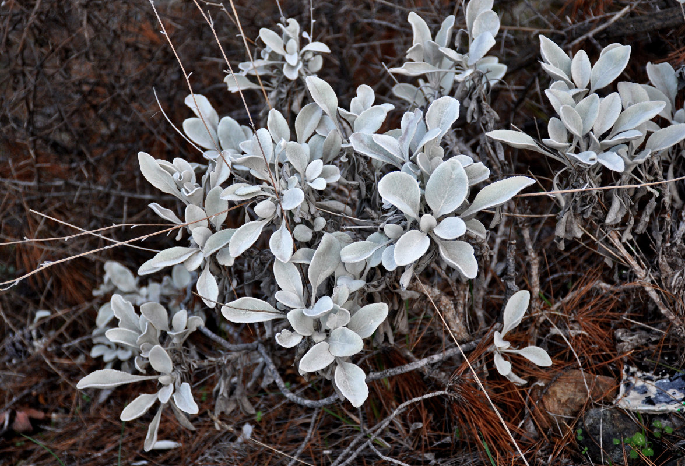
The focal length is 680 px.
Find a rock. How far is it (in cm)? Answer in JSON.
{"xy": [572, 396], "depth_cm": 53.1}
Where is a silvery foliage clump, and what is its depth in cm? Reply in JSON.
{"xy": [428, 194], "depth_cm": 44.7}
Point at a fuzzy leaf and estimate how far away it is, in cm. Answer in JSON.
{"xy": [110, 379], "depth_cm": 53.9}
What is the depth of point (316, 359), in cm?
46.5
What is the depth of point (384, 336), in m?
0.56
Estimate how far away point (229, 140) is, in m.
0.55
